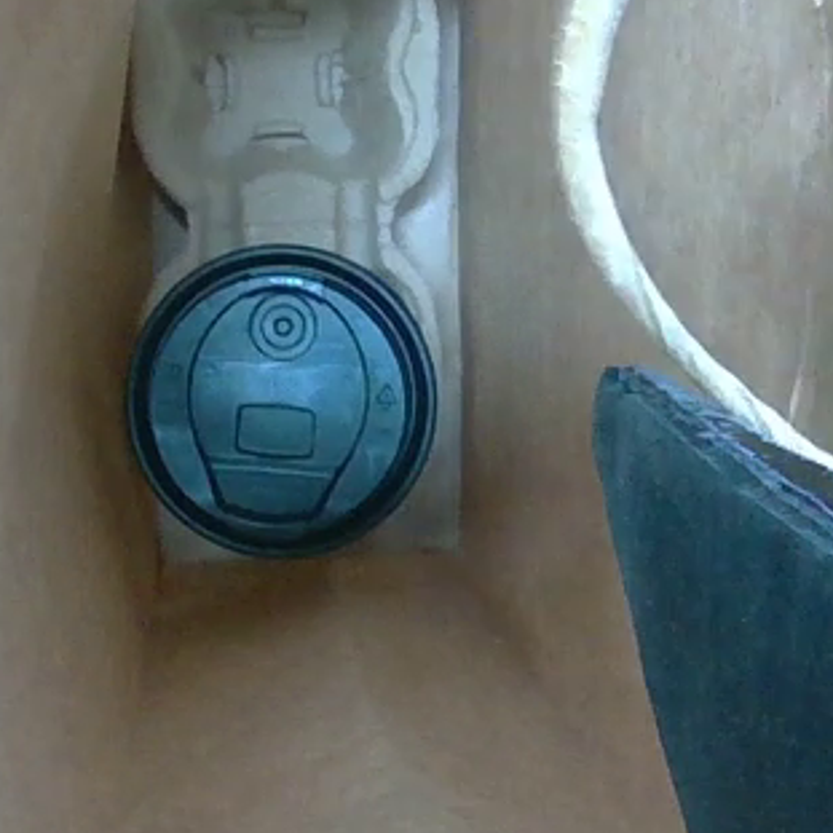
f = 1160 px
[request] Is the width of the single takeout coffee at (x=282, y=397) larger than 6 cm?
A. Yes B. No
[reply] A
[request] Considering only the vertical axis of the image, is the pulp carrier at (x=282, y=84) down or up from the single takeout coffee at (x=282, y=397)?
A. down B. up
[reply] B
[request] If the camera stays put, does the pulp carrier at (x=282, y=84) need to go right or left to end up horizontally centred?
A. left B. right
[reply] B
